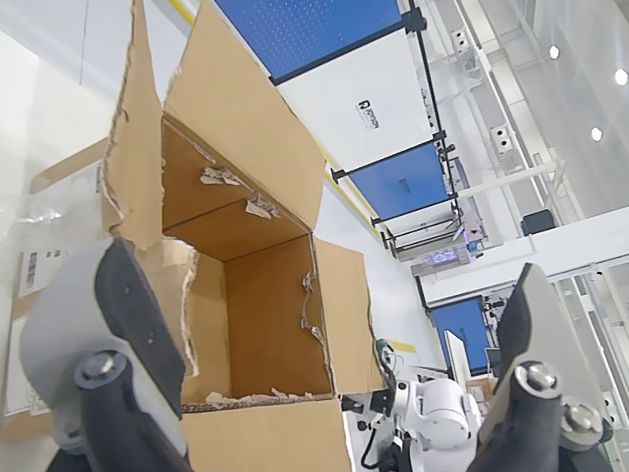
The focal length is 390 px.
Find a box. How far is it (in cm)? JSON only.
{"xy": [211, 184], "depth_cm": 43.1}
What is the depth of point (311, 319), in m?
0.538
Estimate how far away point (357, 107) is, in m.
3.069
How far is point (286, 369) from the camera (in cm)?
53.1
